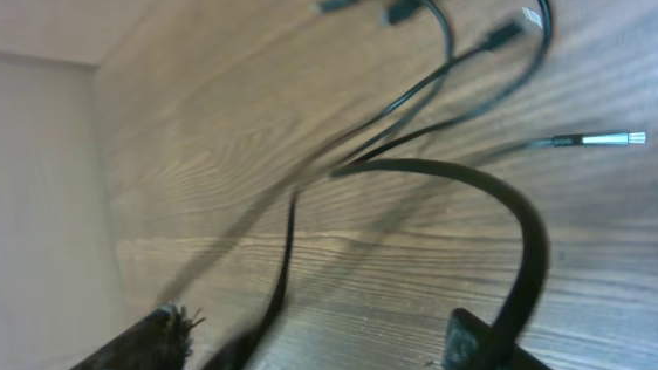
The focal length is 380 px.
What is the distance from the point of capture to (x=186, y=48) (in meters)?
0.541

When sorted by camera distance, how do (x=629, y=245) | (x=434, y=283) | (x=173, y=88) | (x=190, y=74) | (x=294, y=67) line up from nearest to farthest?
(x=629, y=245)
(x=434, y=283)
(x=294, y=67)
(x=190, y=74)
(x=173, y=88)

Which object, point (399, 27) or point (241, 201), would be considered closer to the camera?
point (399, 27)

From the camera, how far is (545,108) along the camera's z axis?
0.794 ft

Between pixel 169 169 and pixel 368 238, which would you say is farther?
pixel 169 169

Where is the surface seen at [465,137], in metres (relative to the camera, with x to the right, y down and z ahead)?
(0.099, -0.035, 0.279)

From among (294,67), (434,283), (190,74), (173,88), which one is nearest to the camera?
(434,283)

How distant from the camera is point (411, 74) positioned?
0.304 metres

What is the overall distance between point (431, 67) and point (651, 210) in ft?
0.543

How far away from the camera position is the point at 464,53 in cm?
27.3

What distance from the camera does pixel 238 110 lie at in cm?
46.9

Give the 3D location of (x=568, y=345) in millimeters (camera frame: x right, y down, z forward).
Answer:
(154, 104, 245)

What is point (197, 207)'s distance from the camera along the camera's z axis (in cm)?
56.2

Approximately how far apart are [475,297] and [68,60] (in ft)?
2.879

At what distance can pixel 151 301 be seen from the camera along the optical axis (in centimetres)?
72.5

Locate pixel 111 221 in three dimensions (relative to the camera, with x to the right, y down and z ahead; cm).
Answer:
(-49.0, 8.3, 84.3)

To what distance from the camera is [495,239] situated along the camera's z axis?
270 millimetres

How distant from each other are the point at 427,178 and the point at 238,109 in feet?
0.878

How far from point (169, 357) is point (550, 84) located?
256mm

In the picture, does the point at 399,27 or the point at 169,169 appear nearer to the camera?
the point at 399,27

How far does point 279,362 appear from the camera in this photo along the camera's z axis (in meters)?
0.459

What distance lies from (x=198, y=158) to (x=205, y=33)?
172 mm

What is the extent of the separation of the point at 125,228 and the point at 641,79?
84.5 cm
